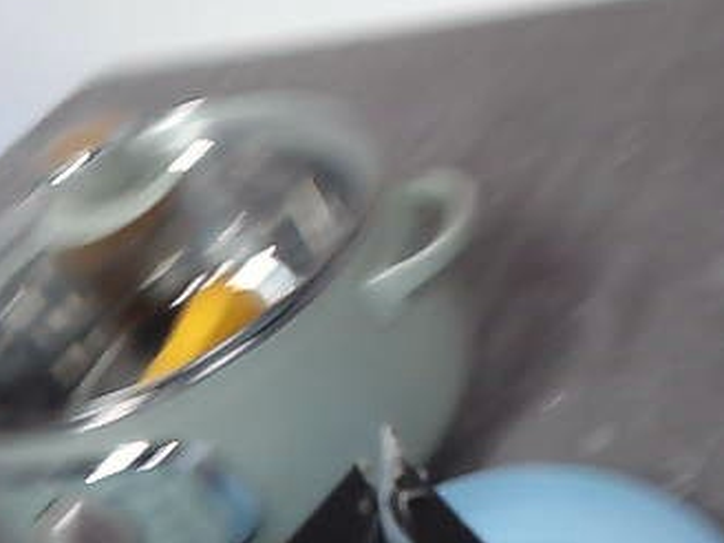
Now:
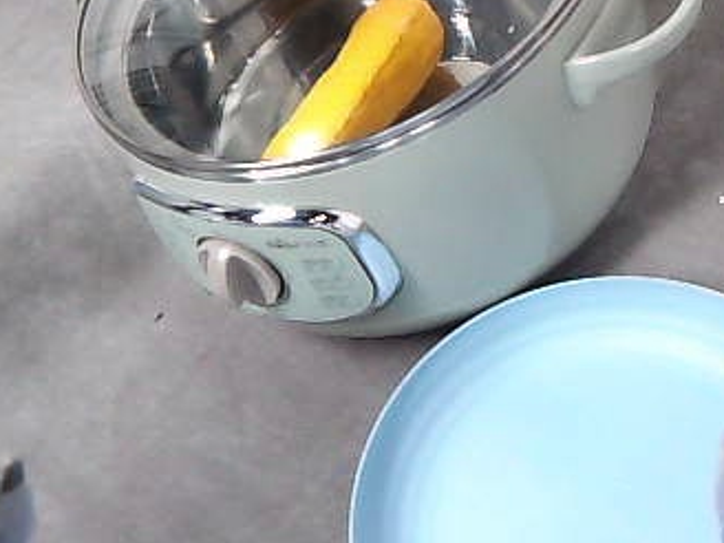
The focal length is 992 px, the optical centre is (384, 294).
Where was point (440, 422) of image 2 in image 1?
out of view
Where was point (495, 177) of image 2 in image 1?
[331, 389]
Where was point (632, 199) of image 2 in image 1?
[474, 421]
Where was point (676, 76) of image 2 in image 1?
[489, 317]
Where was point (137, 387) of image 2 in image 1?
out of view
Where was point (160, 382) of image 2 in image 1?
out of view
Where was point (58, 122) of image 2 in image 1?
out of view
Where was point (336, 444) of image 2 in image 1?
out of view
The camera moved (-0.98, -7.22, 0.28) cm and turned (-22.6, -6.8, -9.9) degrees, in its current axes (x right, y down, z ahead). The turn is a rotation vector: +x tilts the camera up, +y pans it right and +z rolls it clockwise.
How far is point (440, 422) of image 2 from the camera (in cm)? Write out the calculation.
In image 1: out of view, so can't triangulate
Depth ≈ 42.7 cm
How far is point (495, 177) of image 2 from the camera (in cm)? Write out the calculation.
In image 1: (331, 389)
Lens distortion: small
Without the rotation = (331, 389) rotated by (22.6, 6.8, 9.9) degrees = (469, -11)
Disparity in y = -11 - 177 = -188 px
Pixels from centre = -11 - 294 = -305 px
Depth = (focal length · move down - pixels from centre · move ahead) / disparity = (992 · (-7.22) - (-305) · 0.28) / (-188) = (-7162.24 - (-85.4)) / (-188) = -7076.84 / (-188) = 37.6 cm
